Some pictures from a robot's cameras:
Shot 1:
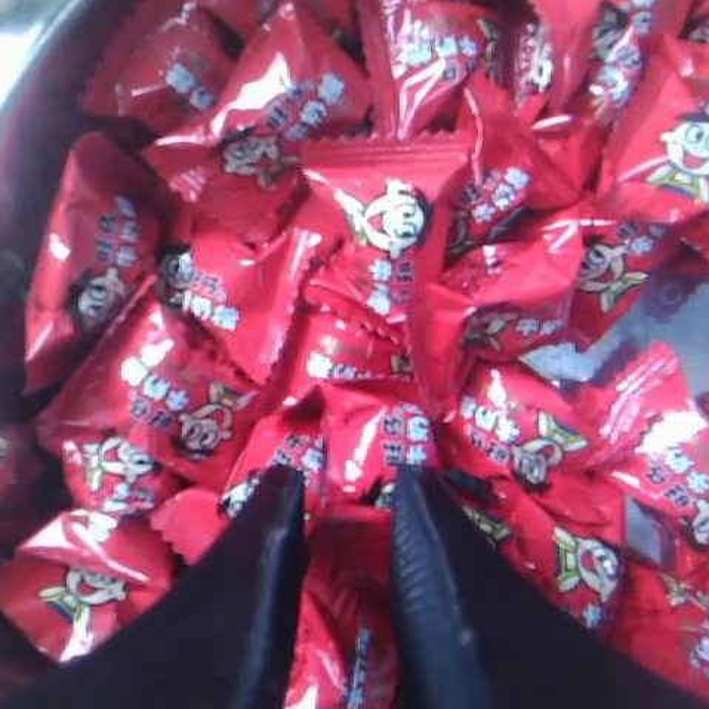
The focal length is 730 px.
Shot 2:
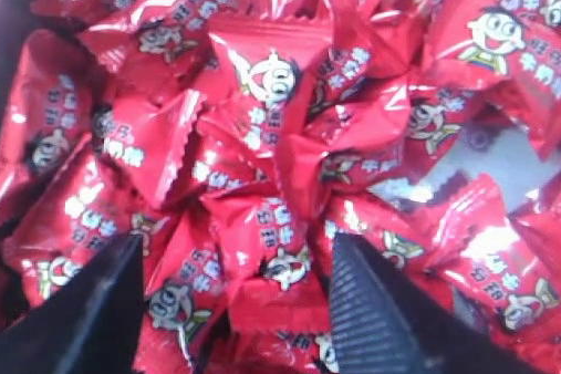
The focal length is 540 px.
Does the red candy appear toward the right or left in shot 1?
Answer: left
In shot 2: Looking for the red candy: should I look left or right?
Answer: left
